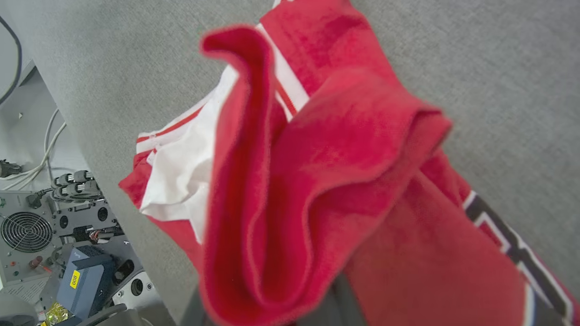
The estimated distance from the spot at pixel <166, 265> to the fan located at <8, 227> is 0.721 metres.
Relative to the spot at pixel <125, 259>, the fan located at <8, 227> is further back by 0.099 metres.
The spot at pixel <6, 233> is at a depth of 0.554 metres.
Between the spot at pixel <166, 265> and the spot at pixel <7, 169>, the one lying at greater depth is the spot at pixel <7, 169>.
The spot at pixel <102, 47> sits 0.219 metres from the camera.
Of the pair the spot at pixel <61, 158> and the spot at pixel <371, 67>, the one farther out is the spot at pixel <61, 158>.
